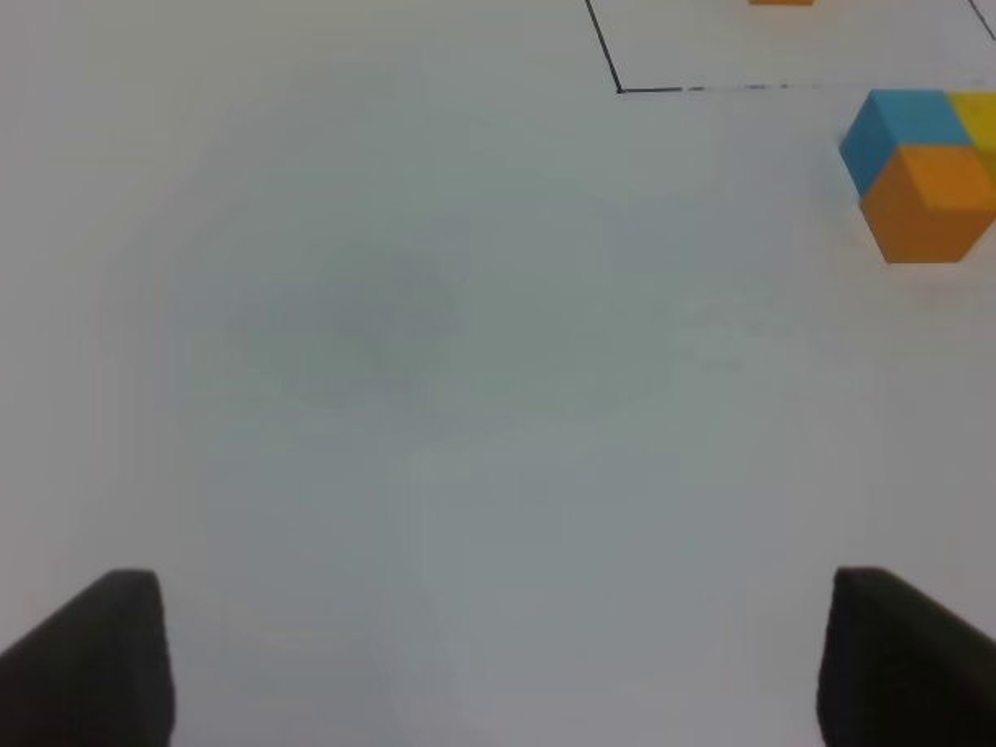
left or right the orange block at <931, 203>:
Right.
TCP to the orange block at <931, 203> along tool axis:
33.4 cm.
